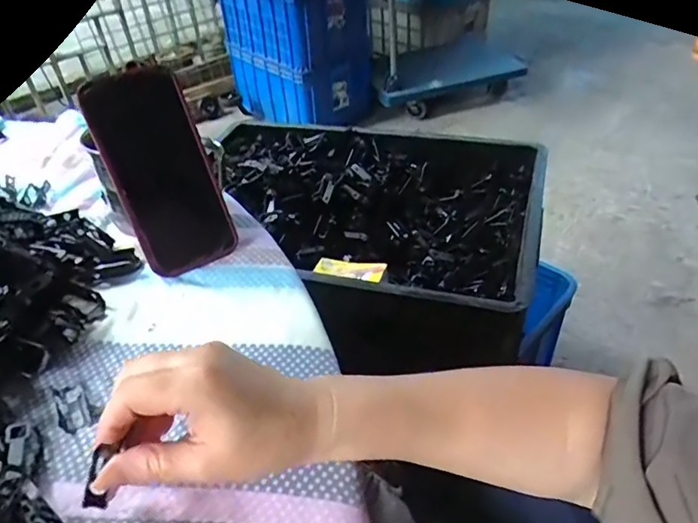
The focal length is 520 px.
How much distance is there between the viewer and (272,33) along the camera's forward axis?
7.566 feet

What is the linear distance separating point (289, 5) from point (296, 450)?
221.5 cm

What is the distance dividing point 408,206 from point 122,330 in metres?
0.64

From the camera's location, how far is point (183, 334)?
1.262 feet

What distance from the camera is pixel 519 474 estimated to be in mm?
318

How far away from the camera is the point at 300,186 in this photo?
34.01 inches

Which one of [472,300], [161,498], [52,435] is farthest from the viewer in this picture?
[472,300]

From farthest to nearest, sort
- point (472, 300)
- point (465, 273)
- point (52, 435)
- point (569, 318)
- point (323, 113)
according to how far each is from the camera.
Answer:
point (323, 113) → point (569, 318) → point (465, 273) → point (472, 300) → point (52, 435)

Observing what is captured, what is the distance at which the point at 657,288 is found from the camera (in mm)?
1561

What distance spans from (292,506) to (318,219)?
605 mm

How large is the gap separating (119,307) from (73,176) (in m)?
0.23

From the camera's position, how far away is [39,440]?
0.32 meters

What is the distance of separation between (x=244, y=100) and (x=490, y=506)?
2.60m

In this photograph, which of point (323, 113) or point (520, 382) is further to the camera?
point (323, 113)

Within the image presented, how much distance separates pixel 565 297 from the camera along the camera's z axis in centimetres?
98.3

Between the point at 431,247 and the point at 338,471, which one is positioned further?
the point at 431,247

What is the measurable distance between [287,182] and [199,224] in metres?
0.46

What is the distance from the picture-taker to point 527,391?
0.33 metres

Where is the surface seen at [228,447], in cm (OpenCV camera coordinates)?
(-6.1, 9.3, 25.9)

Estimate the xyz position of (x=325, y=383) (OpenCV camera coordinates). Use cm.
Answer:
(-1.4, 7.1, 30.0)

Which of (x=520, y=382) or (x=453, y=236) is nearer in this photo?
(x=520, y=382)

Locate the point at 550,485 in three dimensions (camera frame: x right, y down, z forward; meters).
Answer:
(0.125, 0.139, 0.320)

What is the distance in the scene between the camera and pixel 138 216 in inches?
16.55
